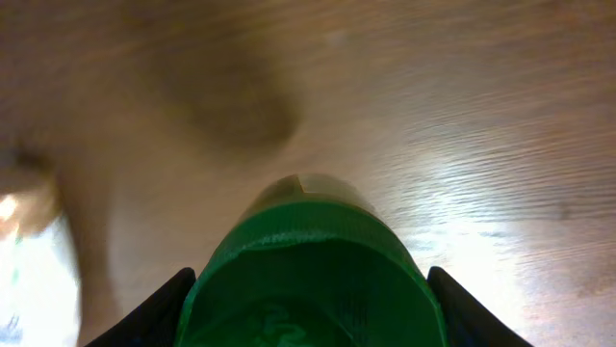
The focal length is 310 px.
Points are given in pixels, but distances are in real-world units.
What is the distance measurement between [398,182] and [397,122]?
1.61 inches

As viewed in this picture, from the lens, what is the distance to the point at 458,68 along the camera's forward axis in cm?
17.9

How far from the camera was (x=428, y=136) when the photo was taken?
0.640ft

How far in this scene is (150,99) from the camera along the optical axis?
0.187 m

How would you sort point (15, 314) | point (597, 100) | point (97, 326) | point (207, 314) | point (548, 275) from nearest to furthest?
point (207, 314) → point (597, 100) → point (15, 314) → point (548, 275) → point (97, 326)

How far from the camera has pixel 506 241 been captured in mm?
226

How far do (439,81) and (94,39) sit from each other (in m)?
0.198

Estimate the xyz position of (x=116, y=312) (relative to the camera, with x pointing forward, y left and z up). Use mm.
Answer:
(257, 157, -117)

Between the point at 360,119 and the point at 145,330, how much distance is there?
160 millimetres

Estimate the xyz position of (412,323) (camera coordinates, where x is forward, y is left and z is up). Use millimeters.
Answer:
(70, -24, -34)

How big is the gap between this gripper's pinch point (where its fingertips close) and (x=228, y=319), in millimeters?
29

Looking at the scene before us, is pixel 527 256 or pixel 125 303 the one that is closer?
pixel 527 256

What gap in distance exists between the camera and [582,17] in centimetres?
16.8

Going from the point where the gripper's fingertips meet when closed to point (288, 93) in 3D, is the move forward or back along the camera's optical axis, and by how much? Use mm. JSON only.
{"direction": "forward", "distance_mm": 91}

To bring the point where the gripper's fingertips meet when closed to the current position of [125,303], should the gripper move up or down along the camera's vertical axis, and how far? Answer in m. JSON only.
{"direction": "down", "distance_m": 0.072}

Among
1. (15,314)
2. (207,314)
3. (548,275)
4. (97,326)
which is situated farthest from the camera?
(97,326)

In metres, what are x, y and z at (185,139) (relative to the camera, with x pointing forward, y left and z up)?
(0.197, 0.076, 0.021)

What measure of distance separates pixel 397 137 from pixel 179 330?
0.544 ft

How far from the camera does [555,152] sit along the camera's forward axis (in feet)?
0.652

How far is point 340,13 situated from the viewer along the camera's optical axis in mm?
168

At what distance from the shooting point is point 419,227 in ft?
0.728

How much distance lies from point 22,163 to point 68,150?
0.035 metres

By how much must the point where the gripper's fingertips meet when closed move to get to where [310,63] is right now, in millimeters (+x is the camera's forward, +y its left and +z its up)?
(84, -3, 97)

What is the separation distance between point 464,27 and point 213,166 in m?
0.169

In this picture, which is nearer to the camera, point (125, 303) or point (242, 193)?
point (242, 193)

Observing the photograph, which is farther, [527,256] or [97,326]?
[97,326]

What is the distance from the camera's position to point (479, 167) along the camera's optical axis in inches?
8.00
